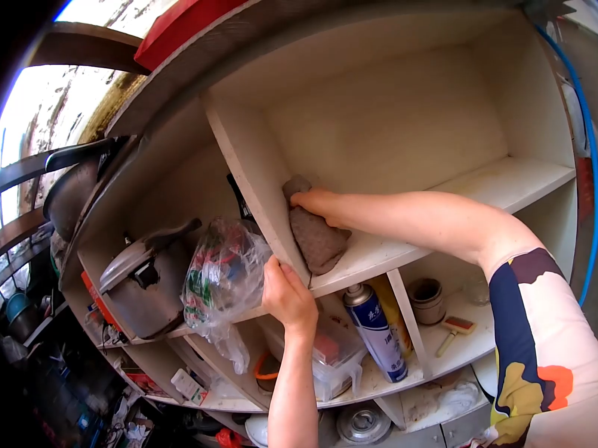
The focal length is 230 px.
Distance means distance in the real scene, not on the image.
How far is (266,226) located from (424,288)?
51.9cm

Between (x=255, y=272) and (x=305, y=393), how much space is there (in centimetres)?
21.6

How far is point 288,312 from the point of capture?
0.321m

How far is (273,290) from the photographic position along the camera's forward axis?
1.057 ft

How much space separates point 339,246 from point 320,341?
0.272m

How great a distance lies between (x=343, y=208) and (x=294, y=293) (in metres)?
0.143

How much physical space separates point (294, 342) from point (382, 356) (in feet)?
0.726

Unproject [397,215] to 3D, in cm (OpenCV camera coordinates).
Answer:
(12.0, -1.2, 26.6)

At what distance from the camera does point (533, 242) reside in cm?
12.9

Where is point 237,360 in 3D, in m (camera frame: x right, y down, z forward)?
(-0.131, 0.264, 0.387)

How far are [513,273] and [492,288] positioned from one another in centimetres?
3.2

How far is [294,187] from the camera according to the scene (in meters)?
0.425

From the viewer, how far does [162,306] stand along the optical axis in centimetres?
44.0

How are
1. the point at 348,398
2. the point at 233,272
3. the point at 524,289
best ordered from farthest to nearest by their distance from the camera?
1. the point at 348,398
2. the point at 233,272
3. the point at 524,289

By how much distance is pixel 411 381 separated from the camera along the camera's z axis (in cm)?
41.5

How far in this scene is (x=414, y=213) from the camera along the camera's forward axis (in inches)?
9.76

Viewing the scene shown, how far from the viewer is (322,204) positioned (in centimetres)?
36.7

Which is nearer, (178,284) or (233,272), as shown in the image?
(233,272)

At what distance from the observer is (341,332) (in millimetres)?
540

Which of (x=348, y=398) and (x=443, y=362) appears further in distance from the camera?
(x=348, y=398)

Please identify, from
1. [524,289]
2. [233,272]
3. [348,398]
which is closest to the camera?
[524,289]

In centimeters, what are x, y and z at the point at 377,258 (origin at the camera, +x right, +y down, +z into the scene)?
(12.0, 5.3, 33.7)
